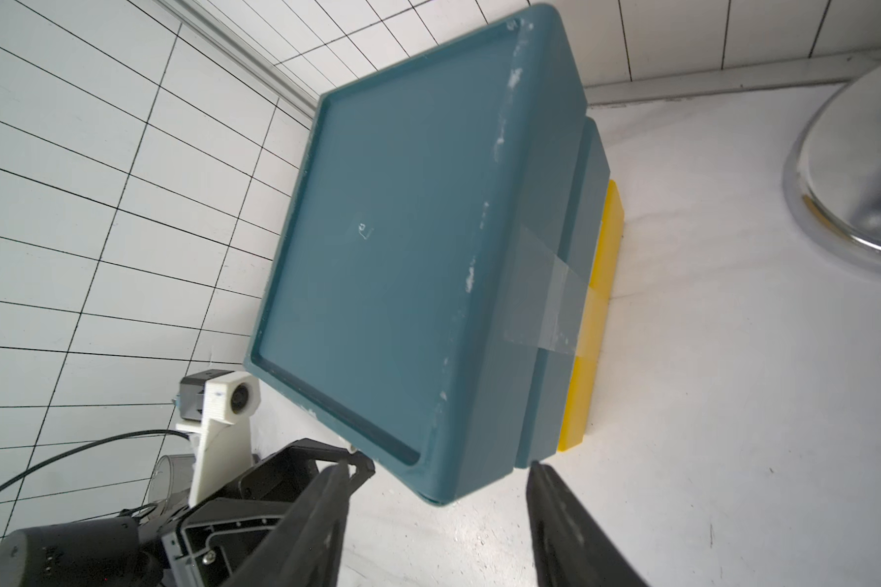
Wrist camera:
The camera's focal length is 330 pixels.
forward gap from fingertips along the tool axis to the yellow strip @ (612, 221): 0.222 m
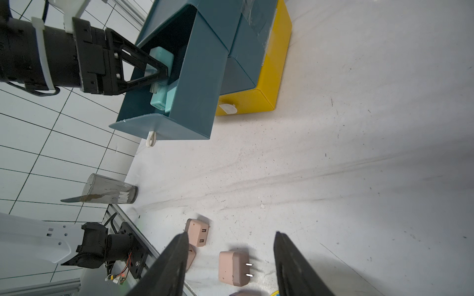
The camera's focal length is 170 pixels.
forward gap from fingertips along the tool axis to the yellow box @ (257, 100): 0.261 m
